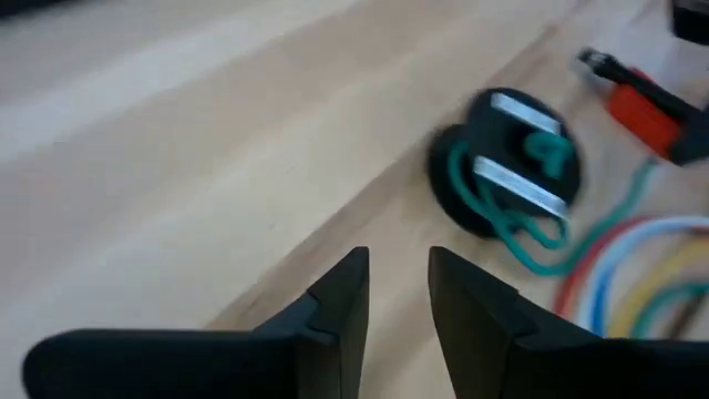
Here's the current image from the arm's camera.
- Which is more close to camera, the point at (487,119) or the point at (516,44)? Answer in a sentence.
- From the camera's viewpoint, the closer of the point at (487,119) and the point at (516,44) is the point at (487,119).
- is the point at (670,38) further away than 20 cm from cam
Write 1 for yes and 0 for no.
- 1
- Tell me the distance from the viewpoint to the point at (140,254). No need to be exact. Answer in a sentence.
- From the viewpoint of this photo, the point at (140,254) is 12 cm away.
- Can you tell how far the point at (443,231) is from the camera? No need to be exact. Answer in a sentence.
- In camera coordinates, the point at (443,231) has a depth of 17 cm.
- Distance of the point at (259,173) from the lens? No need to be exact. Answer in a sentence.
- In this image, the depth of the point at (259,173) is roughly 15 cm.
